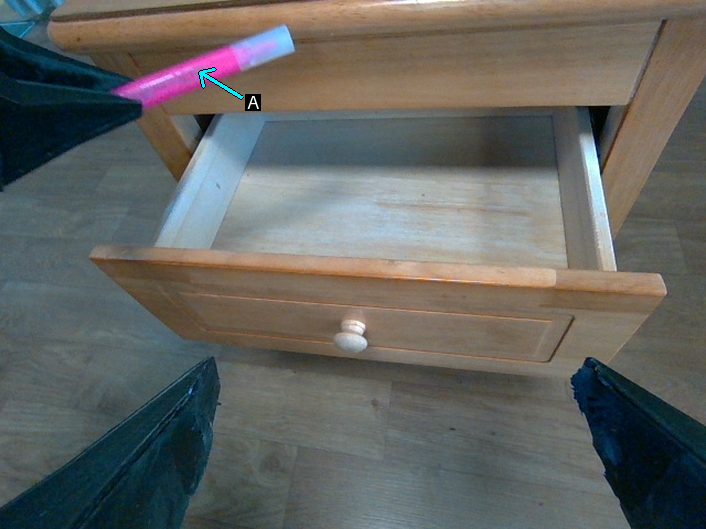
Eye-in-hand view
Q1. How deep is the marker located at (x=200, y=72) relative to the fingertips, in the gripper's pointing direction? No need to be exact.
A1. ~16cm

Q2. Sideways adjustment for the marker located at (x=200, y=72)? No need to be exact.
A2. 8cm to the left

